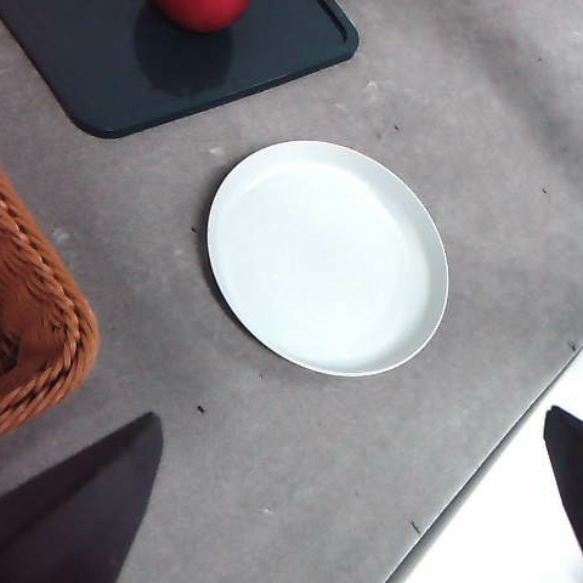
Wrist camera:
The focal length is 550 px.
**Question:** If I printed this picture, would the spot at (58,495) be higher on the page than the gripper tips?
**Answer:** no

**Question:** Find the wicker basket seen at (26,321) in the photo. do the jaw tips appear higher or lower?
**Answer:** lower

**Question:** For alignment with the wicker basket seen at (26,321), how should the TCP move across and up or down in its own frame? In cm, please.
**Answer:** left by 17.1 cm, down by 4.3 cm

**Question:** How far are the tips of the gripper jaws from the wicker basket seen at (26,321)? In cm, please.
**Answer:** approx. 23.6 cm

